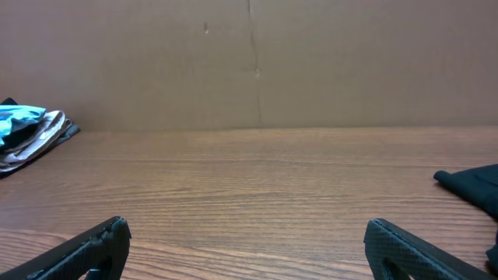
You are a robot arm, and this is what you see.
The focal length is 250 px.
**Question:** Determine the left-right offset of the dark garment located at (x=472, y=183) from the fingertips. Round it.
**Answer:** 32 centimeters to the right.

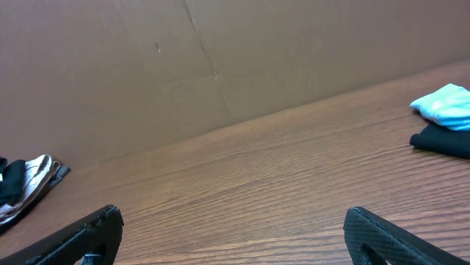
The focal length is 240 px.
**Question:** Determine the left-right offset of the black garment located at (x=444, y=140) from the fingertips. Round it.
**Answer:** 29 centimeters to the right.

